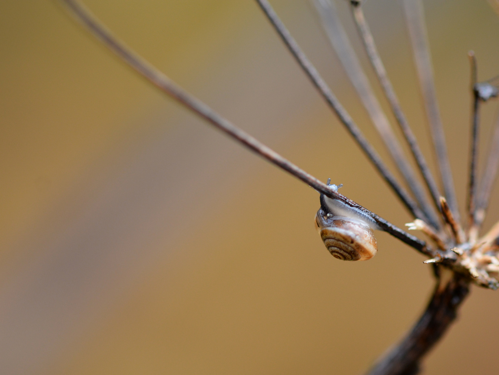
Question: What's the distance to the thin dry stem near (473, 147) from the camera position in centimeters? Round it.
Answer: Its depth is about 6 centimeters.

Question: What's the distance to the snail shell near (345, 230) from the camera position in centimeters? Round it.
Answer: Its depth is about 5 centimeters.

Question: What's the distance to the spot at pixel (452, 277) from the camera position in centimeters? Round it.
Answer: Its depth is about 6 centimeters.

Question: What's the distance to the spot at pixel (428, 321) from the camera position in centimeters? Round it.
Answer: Its depth is about 6 centimeters.

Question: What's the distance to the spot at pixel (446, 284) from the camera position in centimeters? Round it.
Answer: Its depth is about 6 centimeters.

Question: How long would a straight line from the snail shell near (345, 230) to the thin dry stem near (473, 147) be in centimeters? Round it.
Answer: Approximately 2 centimeters.

